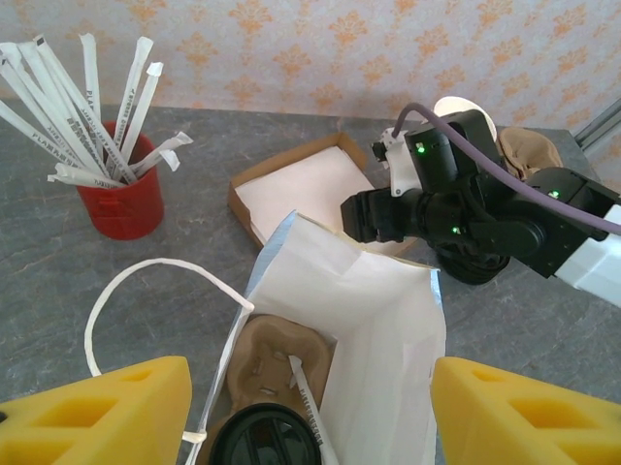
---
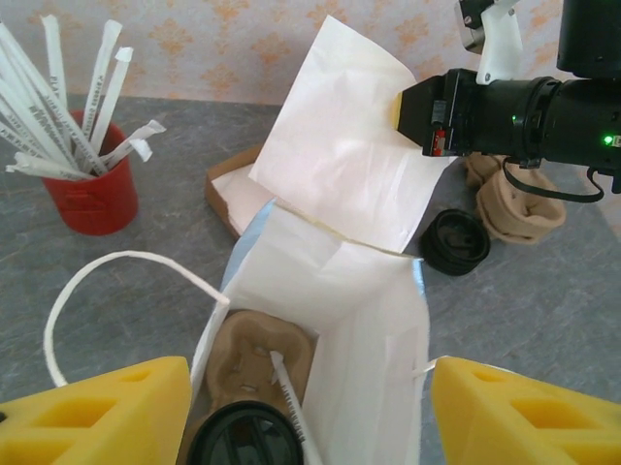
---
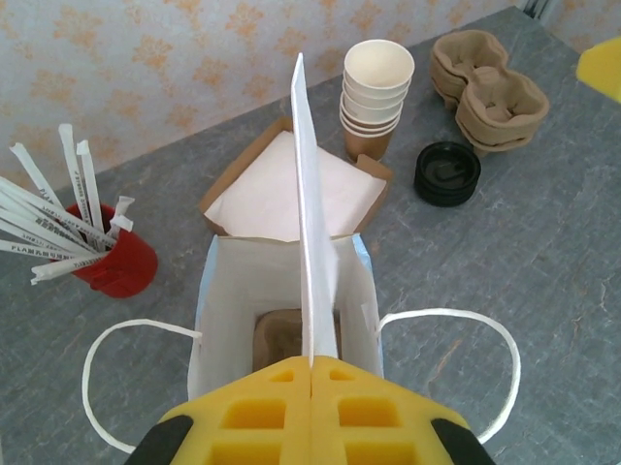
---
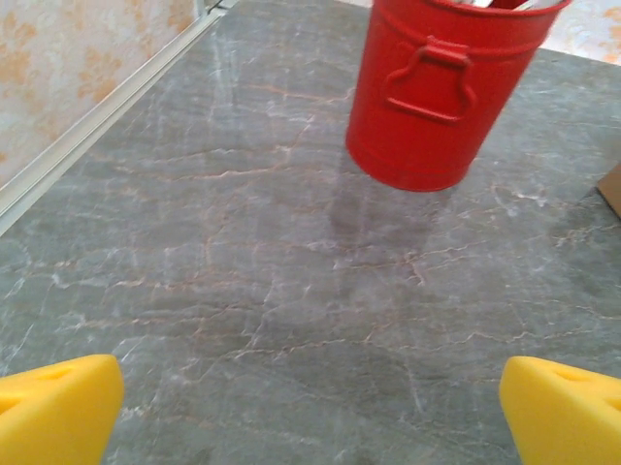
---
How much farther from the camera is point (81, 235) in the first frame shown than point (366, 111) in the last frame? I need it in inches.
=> 10.0
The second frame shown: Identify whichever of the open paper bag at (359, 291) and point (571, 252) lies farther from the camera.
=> point (571, 252)
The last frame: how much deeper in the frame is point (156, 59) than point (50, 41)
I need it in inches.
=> 3.0
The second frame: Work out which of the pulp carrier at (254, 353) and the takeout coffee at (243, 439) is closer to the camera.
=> takeout coffee
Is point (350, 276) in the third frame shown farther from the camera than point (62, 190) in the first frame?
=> No
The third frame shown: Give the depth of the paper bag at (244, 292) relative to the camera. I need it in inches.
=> 15.6
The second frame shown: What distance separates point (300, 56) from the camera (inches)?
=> 23.6
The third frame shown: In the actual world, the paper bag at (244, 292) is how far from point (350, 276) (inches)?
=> 5.0
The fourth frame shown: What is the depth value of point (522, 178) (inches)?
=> 10.5
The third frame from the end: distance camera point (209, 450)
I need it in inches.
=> 10.8
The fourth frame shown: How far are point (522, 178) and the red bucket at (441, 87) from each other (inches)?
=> 4.8
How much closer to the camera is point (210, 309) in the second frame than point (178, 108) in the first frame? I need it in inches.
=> 6.4
